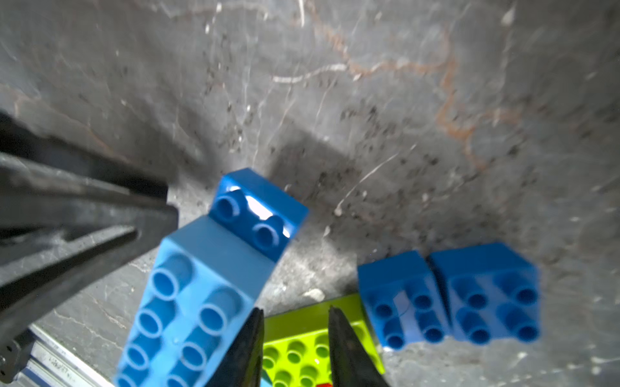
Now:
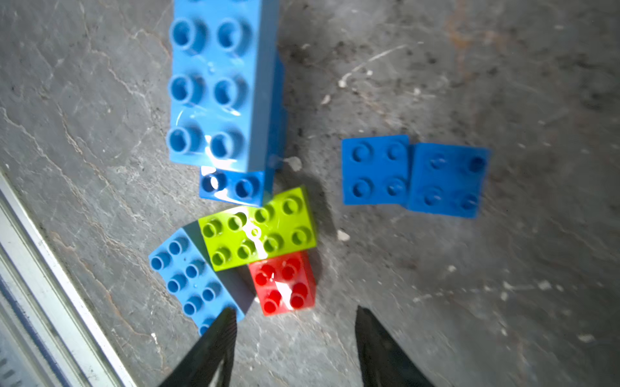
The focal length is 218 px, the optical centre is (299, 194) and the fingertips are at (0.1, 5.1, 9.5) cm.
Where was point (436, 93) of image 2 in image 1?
[449, 192]
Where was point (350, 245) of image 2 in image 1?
[401, 355]
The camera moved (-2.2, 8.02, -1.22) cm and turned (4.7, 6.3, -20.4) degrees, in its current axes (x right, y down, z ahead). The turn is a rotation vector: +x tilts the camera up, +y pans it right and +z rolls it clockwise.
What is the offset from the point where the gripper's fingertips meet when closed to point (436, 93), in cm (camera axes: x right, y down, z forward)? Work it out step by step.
In image 1: (449, 192)
Lens distortion: small
With the camera's turn undone = (449, 192) rotated by (-4.7, -6.3, 20.4) degrees = (407, 255)
Disparity in y = 255 − 93 = 162 px
Pixels from centre = 255 − 194 = 61 px
Depth = (focal length × move down − pixels from centre × move ahead) / disparity = (218 × 8.02 − 61 × (-1.22)) / 162 = (1748.36 − (-74.42)) / 162 = 1822.78 / 162 = 11.3 cm
Right of the camera ≈ 7.2 cm
Down from the camera ≈ -4.9 cm
Offset = (right, down, depth) − fingertips = (7.2, -4.9, 11.3) − (0.1, 5.1, 9.5) = (7.1, -10.0, 1.8) cm
Between the fingers? no
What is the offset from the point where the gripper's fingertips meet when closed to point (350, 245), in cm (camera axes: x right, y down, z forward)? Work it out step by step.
In image 1: (401, 355)
Lens distortion: small
With the camera's turn undone = (401, 355) rotated by (-4.7, -6.3, 20.4) degrees = (313, 402)
Disparity in y = 402 − 245 = 157 px
Pixels from centre = 402 − 194 = 208 px
Depth = (focal length × move down − pixels from centre × move ahead) / disparity = (218 × 8.02 − 208 × (-1.22)) / 157 = (1748.36 − (-253.76)) / 157 = 2002.12 / 157 = 12.8 cm
Right of the camera ≈ 3.0 cm
Down from the camera ≈ 2.8 cm
Offset = (right, down, depth) − fingertips = (3.0, 2.8, 12.8) − (0.1, 5.1, 9.5) = (2.9, -2.3, 3.3) cm
Between the fingers? no
